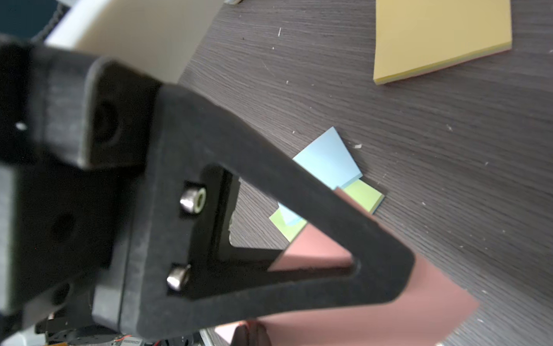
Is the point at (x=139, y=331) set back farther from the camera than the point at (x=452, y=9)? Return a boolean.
False
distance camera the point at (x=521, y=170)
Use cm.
The camera is separated from the point at (x=521, y=170) by 15.6cm.
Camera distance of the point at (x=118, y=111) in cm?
Along the camera's viewing axis, the point at (x=118, y=111) is 5.0cm out.
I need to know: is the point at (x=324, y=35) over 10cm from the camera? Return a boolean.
True
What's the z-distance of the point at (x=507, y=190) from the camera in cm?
Looking through the camera, the point at (x=507, y=190) is about 15.8cm away.
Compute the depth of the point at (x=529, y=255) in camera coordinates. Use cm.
In this image, the depth of the point at (x=529, y=255) is roughly 14.7cm.
